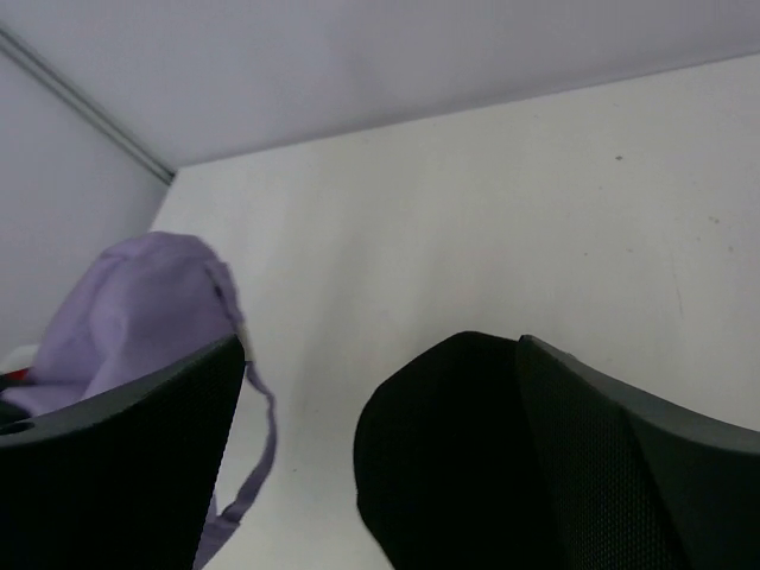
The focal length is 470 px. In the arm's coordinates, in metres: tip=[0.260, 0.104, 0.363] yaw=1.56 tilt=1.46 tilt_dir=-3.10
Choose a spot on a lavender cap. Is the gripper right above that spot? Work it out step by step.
Lavender cap: at (132, 309)
Spot straight below the gripper: (547, 491)
Offset right in the image ≈ -0.124 m
Offset up in the image ≈ 0.039 m
Image right, in the arm's axes = (cos(yaw), sin(yaw)) = (cos(1.56), sin(1.56)) = (0.011, 1.000)
Image up, in the arm's axes = (-sin(yaw), cos(yaw)) = (-1.000, 0.011)
Move = offset right · image right + offset up · image up = -0.124 · (0.011, 1.000) + 0.039 · (-1.000, 0.011) = (-0.040, -0.124) m
Goal = tip + move = (0.260, 0.104) + (-0.040, -0.124) = (0.220, -0.020) m
Length of the move = √((-0.040)² + (-0.124)²) = 0.130 m
Lined up (within 0.02 m)? 0.130 ≥ 0.02, so no
